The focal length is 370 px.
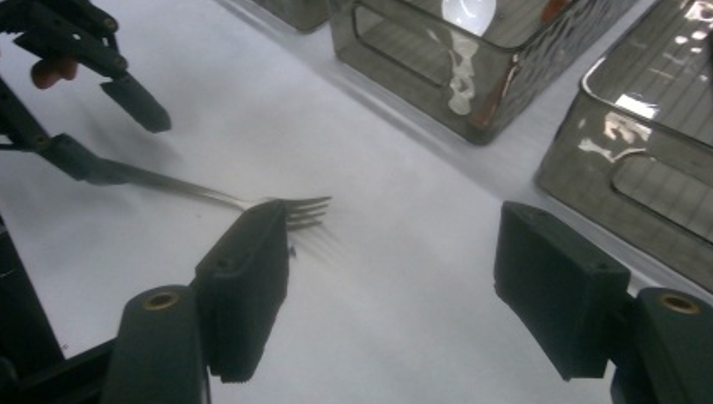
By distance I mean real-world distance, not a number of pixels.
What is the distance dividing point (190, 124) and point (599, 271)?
28.3cm

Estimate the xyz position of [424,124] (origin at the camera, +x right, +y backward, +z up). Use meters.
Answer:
(0.049, -0.264, 0.055)

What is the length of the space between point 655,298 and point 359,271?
0.513 ft

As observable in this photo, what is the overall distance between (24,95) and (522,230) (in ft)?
1.316

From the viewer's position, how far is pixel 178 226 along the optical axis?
0.235 metres

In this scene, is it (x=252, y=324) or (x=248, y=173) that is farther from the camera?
(x=248, y=173)

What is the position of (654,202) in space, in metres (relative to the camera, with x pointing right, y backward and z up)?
(0.174, -0.214, 0.000)

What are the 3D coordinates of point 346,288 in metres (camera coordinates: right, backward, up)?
(-0.006, -0.206, -0.048)

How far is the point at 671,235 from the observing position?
18.0cm

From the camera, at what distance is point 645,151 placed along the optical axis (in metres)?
0.163

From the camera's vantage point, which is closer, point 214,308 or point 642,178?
point 214,308

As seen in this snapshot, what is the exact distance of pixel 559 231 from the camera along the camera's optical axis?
0.081 metres

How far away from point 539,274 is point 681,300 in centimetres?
2.4

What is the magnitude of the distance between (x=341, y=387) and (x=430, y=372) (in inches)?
1.73

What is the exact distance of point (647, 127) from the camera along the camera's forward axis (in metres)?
0.156

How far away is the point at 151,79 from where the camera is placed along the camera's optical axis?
312mm

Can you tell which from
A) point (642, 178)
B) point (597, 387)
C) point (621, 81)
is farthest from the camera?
point (621, 81)

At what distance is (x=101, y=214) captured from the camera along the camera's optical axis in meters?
0.244

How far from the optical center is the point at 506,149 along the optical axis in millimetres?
247

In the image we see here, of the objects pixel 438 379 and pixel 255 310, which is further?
pixel 438 379

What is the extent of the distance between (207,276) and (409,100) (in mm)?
228

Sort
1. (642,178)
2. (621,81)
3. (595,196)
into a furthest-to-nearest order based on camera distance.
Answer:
(621,81), (642,178), (595,196)

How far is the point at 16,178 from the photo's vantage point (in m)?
0.265
